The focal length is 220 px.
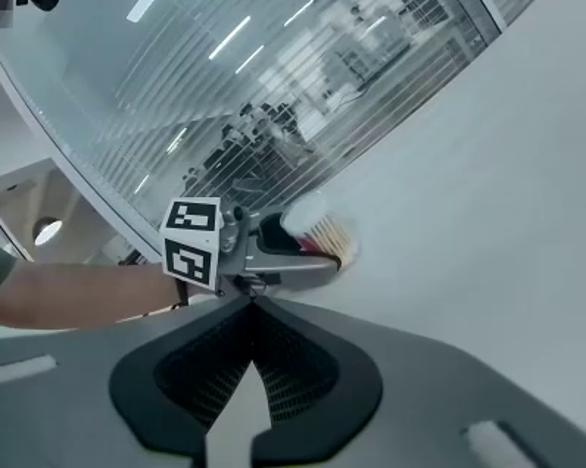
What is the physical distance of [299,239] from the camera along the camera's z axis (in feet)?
0.742

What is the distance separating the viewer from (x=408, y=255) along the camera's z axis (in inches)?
8.67

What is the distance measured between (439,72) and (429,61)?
0.033 metres

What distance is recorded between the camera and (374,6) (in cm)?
28.6

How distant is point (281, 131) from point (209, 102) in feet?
0.558

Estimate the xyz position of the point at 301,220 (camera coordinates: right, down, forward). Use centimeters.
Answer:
(0.8, -1.4, 22.4)

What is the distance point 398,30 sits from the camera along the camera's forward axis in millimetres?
309

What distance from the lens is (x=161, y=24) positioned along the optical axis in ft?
0.942

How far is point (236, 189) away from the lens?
0.500 metres

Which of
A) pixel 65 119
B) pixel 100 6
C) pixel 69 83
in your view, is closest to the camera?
pixel 100 6

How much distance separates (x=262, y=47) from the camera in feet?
1.101

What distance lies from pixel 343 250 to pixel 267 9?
0.454 metres

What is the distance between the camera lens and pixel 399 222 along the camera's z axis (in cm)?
25.6

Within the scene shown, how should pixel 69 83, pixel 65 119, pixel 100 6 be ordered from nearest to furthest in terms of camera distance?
pixel 100 6 → pixel 69 83 → pixel 65 119

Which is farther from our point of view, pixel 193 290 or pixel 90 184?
pixel 90 184

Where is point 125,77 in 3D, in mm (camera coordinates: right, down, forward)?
(-384, -354, 344)

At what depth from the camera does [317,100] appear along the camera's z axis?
1.287 ft

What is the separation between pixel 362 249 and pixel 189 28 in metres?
0.523

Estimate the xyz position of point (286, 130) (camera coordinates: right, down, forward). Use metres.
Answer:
(-0.010, -0.213, 0.426)

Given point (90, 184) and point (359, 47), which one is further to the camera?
point (90, 184)

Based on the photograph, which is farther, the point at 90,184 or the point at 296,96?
the point at 90,184

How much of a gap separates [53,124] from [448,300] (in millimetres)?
903

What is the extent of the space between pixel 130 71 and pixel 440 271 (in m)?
0.656
